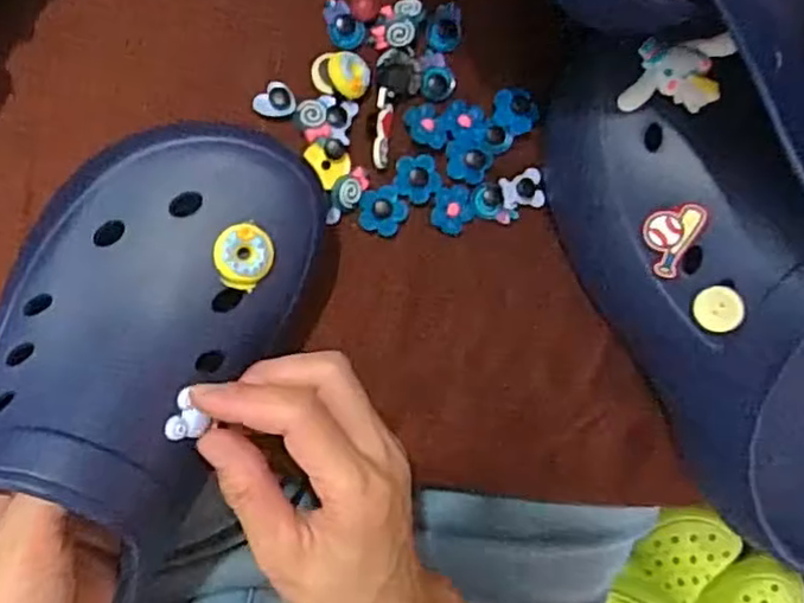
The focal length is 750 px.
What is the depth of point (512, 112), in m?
0.388
